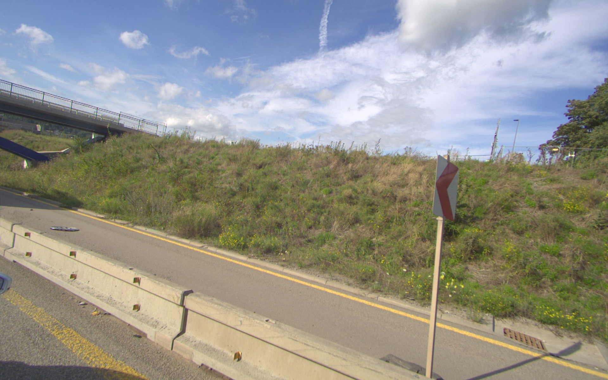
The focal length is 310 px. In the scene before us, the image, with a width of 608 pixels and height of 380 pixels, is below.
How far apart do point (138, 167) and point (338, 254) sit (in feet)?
56.7

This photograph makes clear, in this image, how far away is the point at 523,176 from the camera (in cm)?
1100

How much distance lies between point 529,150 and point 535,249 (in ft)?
16.7

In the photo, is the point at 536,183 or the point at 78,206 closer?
the point at 536,183

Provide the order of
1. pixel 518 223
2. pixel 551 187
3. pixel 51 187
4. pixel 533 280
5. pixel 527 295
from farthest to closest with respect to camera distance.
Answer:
pixel 51 187 > pixel 551 187 > pixel 518 223 > pixel 533 280 > pixel 527 295

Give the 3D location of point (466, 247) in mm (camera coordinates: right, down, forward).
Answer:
(4136, 1222, 8033)

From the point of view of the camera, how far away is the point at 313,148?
1698 centimetres

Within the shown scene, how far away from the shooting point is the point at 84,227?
27.2 ft

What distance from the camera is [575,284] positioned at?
6.71m

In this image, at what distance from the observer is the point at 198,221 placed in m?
8.42

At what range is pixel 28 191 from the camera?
15.2m

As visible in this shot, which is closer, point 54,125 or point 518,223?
point 518,223

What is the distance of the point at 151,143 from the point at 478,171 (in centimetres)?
2182

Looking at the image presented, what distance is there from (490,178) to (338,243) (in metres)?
6.67

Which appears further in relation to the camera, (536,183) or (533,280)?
(536,183)

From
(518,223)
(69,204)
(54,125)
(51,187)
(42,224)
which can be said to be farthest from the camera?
(54,125)

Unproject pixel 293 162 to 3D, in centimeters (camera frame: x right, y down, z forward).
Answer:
(-61, -181, 1632)

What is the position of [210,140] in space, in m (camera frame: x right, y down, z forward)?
(-6.95, -4.08, 22.96)

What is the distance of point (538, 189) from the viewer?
1024 centimetres

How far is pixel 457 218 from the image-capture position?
119 inches

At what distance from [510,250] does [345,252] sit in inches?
155

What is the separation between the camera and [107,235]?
779 cm

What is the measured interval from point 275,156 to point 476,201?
1091 centimetres
